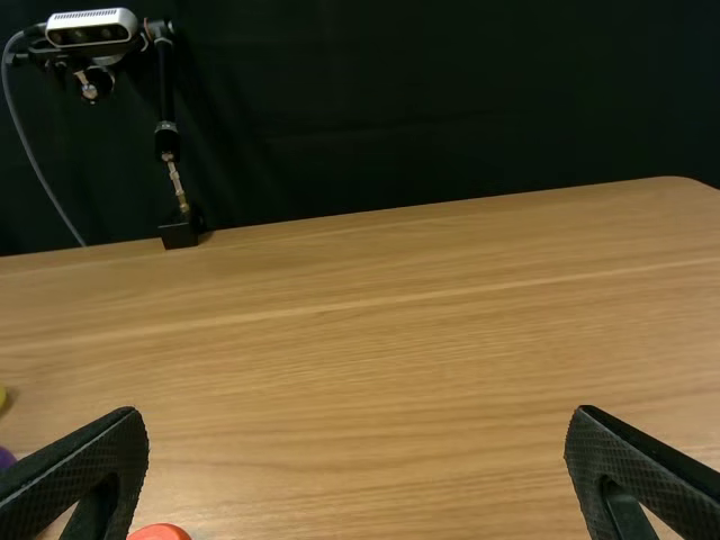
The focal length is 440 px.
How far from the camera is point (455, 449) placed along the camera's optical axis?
27.1cm

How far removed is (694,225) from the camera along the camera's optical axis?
480mm

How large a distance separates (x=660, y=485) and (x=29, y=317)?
0.572m

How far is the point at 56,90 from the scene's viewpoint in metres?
0.624

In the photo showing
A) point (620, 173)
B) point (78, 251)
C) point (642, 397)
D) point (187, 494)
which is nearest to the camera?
point (187, 494)

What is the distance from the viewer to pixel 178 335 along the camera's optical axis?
412mm

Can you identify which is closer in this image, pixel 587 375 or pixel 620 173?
pixel 587 375

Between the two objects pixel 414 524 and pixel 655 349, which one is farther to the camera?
pixel 655 349

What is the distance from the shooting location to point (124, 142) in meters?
0.663

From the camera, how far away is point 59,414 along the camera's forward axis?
0.338m

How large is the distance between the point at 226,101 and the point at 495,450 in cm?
59.4

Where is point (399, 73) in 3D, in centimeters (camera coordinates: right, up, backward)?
(6.8, 28.8, -63.0)

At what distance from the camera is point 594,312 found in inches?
14.58

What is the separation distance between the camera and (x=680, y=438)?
0.258 metres

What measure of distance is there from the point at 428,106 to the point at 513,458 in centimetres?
53.3

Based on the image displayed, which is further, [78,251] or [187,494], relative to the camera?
[78,251]

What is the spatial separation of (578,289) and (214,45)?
56.6 centimetres

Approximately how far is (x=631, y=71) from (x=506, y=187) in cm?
23.5

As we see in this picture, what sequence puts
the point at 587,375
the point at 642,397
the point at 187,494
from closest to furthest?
the point at 187,494
the point at 642,397
the point at 587,375

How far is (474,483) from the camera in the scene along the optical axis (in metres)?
0.250

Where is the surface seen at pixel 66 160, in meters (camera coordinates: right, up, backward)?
(-0.445, 0.174, -0.673)

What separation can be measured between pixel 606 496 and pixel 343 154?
0.651 meters

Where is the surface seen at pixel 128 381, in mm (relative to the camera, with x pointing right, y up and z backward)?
(-187, -92, -363)
